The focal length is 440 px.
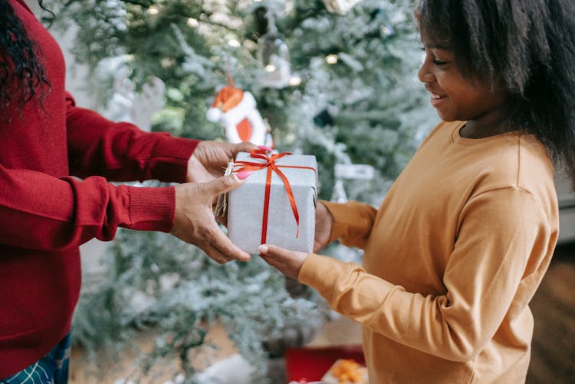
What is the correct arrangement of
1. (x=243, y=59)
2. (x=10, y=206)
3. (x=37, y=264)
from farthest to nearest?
(x=243, y=59), (x=37, y=264), (x=10, y=206)

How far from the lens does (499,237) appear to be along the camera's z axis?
62 centimetres

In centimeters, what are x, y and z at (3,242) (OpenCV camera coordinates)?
(-41, 7, 64)

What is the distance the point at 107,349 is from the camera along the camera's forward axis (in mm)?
1526

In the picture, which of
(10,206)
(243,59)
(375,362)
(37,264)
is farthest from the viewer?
(243,59)

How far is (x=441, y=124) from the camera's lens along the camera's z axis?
905 mm

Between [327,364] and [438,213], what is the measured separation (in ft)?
2.95

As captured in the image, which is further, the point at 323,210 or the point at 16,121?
the point at 323,210

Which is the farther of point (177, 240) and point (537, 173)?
point (177, 240)

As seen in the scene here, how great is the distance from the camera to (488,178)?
0.65 meters

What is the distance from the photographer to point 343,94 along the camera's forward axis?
5.19ft

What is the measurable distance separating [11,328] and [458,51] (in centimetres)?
81

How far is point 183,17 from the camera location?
1289 millimetres

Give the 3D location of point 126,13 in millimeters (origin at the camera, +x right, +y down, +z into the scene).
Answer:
(-457, -507, 1251)

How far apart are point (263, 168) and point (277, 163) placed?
0.12 ft

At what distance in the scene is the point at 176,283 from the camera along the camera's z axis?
1.72 metres

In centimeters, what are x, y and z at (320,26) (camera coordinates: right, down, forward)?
(10, -51, 137)

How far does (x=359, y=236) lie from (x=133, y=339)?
918mm

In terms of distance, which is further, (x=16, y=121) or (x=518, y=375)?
(x=518, y=375)

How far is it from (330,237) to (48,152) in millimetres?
565

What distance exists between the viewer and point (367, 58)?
4.59 ft

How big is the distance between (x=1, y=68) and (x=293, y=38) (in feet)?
3.07

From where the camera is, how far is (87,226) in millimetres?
661
